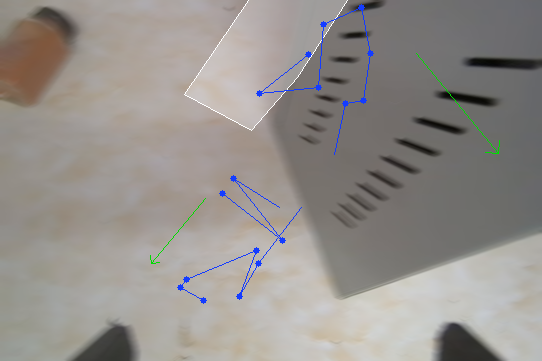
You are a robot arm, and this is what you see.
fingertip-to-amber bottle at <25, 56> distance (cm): 40.5
